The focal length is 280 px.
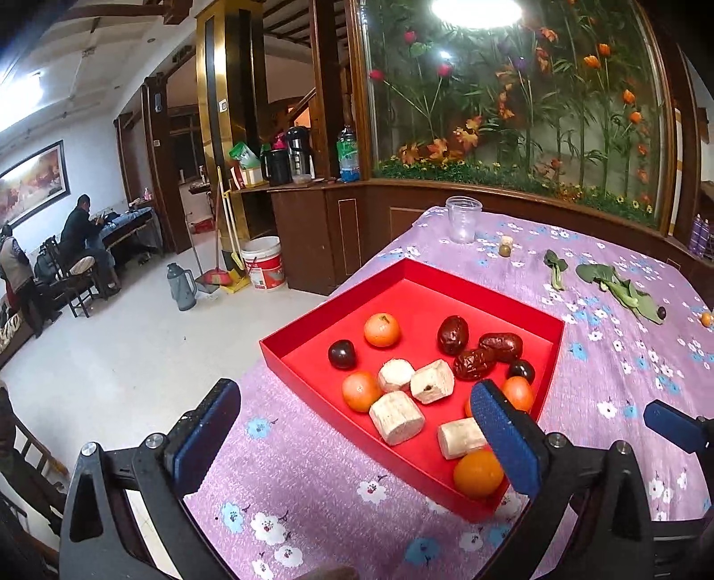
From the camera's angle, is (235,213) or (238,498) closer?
(238,498)

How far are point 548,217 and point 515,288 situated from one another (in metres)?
1.079

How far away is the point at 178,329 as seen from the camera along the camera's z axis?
1.638m

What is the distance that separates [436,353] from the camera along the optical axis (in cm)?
26.9

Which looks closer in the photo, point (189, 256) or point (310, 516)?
point (310, 516)

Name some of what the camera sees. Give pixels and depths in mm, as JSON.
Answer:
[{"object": "red tray", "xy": [313, 370], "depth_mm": 254}]

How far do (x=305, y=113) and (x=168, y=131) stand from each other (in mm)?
2241

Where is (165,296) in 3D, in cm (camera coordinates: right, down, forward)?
(-173.5, -3.8, 206.5)

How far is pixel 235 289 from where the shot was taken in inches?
79.10

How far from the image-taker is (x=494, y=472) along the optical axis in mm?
133

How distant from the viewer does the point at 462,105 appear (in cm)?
105.6

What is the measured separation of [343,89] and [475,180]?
1002 mm

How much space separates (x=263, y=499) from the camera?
5.87 inches

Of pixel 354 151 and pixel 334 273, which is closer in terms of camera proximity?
pixel 354 151

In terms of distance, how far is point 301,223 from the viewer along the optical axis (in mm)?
1610

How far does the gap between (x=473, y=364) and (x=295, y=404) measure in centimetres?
16.3

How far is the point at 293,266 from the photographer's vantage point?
1835mm

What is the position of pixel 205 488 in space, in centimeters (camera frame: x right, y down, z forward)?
(-11.4, 14.3, 14.8)
